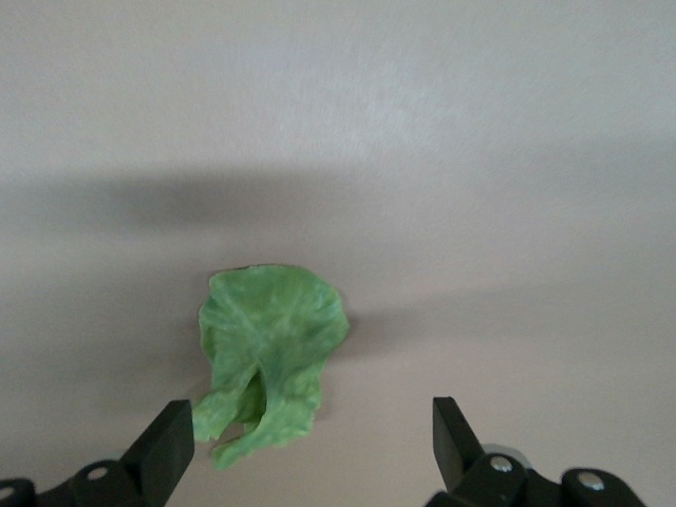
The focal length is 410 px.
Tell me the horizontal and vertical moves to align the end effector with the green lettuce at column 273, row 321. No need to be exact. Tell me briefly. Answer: Translate 27 mm to the left and 13 mm up.
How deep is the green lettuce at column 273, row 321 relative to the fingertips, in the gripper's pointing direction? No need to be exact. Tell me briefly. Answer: Still 74 mm.
